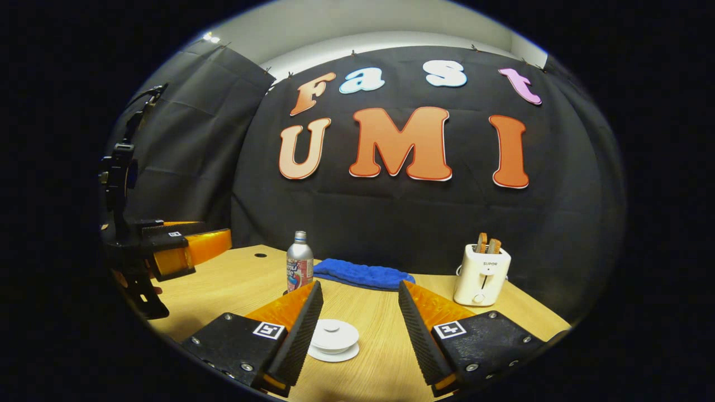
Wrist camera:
Out of the spot at (381, 204) and the spot at (227, 117), closest to the camera is the spot at (381, 204).
The spot at (409, 168) is at a depth of 57.0 cm.
Seen from the camera, the spot at (385, 140) lies at a depth of 60.6 cm.
Measured from the camera, the farther of the spot at (447, 175) and the spot at (376, 315) is the spot at (447, 175).
The camera's distance to the spot at (435, 91) comes out to 52.7 cm.
